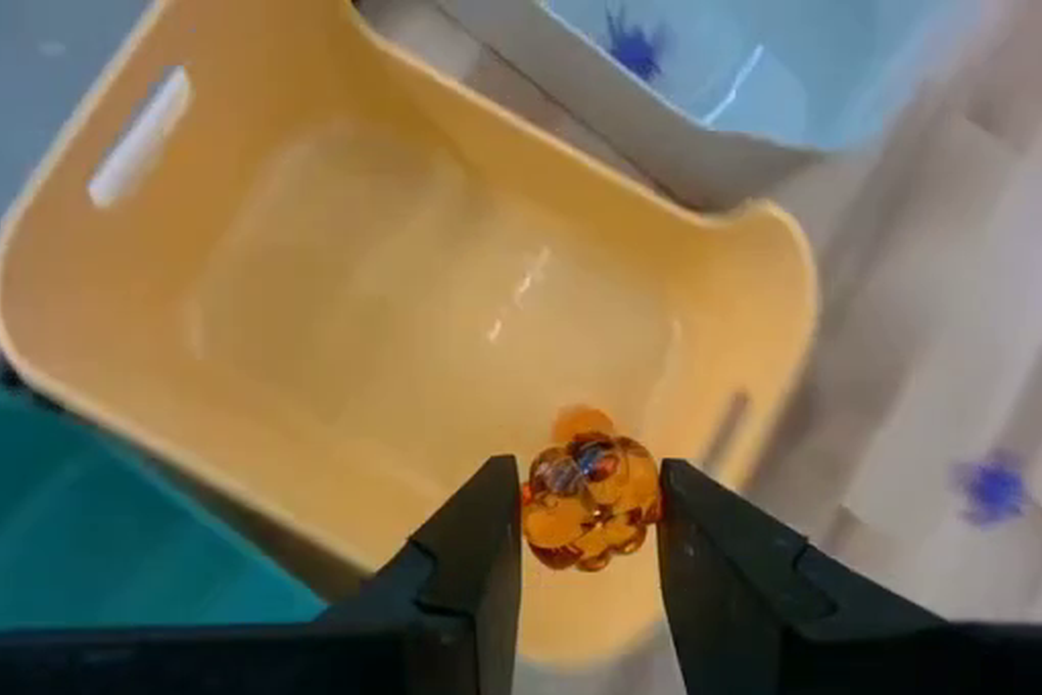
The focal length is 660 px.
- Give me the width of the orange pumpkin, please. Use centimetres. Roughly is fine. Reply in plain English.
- Roughly 2 cm.
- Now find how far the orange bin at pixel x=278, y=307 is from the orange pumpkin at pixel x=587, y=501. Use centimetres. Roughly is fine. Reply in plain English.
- That's roughly 19 cm.
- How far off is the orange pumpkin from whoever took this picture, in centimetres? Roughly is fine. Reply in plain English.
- It's about 10 cm away.
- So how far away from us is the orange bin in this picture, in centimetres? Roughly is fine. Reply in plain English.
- Estimated at 25 cm.
